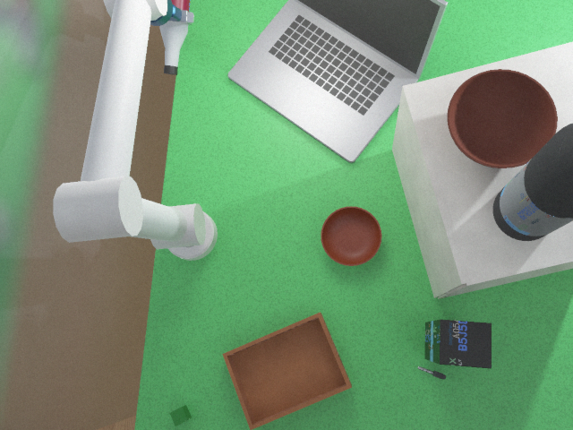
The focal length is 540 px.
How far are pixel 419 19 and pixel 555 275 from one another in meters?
0.55

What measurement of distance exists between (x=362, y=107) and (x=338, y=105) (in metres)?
0.05

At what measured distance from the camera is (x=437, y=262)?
92.1 centimetres

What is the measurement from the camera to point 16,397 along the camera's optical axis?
963 mm

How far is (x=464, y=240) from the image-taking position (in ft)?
2.56

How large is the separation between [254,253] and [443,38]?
2.028 ft

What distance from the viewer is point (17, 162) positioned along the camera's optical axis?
942mm

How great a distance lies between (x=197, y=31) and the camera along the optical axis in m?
1.25

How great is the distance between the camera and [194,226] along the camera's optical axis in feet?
3.31

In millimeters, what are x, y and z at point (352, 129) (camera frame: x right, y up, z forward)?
(139, 181, 1139)

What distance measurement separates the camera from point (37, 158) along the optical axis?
998 millimetres

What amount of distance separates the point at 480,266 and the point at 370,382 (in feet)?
1.26

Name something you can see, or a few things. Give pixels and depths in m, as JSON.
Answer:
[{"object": "laptop", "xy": [339, 64], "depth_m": 1.175}, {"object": "bowl", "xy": [501, 118], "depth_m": 0.808}, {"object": "bottle", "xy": [174, 38], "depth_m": 1.162}, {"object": "tray", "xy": [286, 371], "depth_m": 1.059}]

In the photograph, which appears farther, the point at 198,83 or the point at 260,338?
the point at 198,83

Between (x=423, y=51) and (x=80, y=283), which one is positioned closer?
(x=423, y=51)

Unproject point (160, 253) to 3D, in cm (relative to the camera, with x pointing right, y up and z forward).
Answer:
(-26.8, -8.3, 114.9)

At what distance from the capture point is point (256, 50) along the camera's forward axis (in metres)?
1.21

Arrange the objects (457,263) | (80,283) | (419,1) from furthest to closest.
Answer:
(80,283)
(419,1)
(457,263)
